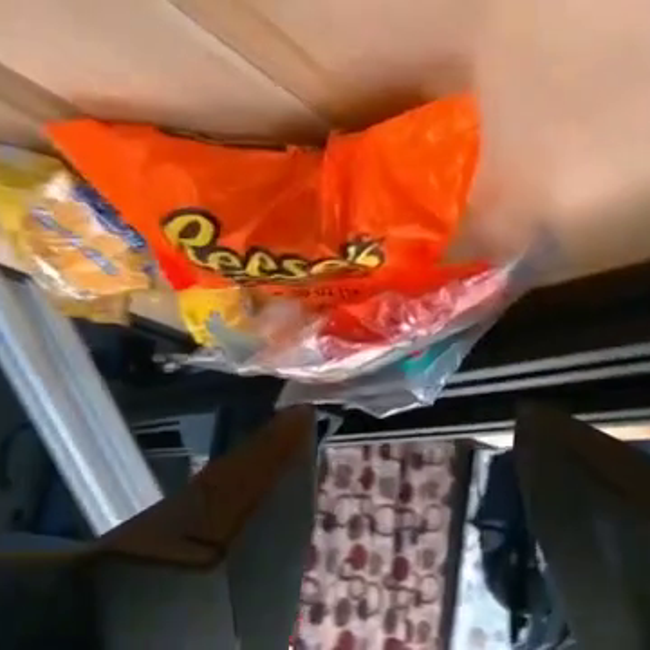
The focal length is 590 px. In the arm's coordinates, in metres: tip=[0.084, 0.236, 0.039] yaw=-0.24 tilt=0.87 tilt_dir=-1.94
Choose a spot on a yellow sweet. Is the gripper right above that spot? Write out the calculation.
Yellow sweet: at (71, 228)
Going straight down, the gripper lands at: (457, 214)
Offset right in the picture ≈ -0.079 m
Offset up in the picture ≈ 0.002 m
Picture right, in the arm's axes = (cos(yaw), sin(yaw)) = (cos(-0.24), sin(-0.24)) = (0.971, -0.238)
Picture up, in the arm's axes = (-sin(yaw), cos(yaw)) = (0.238, 0.971)
Move = offset right * picture right + offset up * picture up = -0.079 * (0.971, -0.238) + 0.002 * (0.238, 0.971) = (-0.076, 0.021) m
Goal = tip + move = (0.084, 0.236) + (-0.076, 0.021) = (0.008, 0.257) m
Length of the move = sqrt((-0.076)^2 + 0.021^2) = 0.079 m
Lined up (within 0.02 m)? 0.079 >= 0.02, so no
